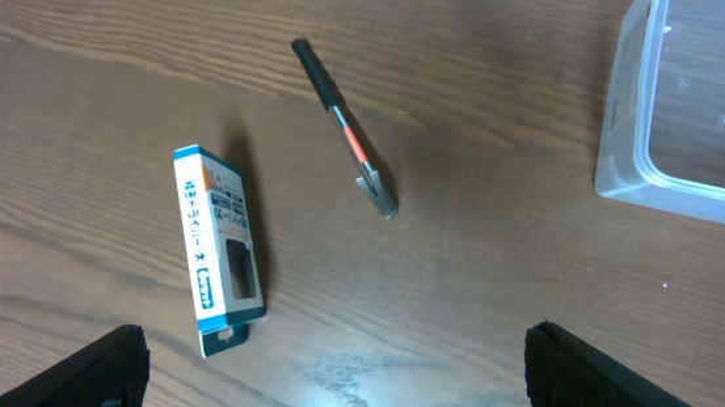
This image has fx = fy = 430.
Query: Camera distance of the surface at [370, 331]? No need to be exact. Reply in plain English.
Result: The depth of the surface at [370, 331] is 35 centimeters.
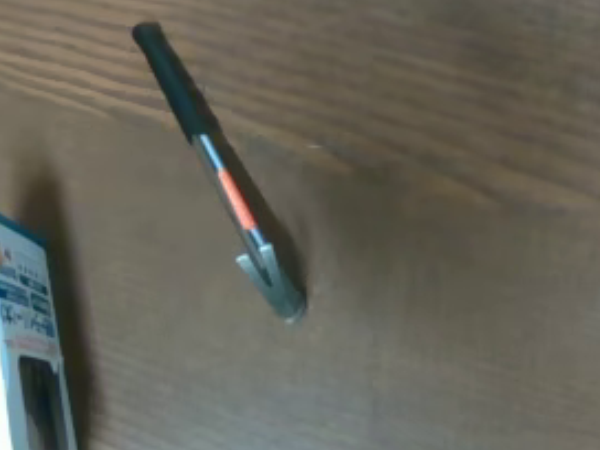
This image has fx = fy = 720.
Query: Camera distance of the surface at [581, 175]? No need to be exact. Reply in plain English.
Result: The depth of the surface at [581, 175] is 37 centimeters.
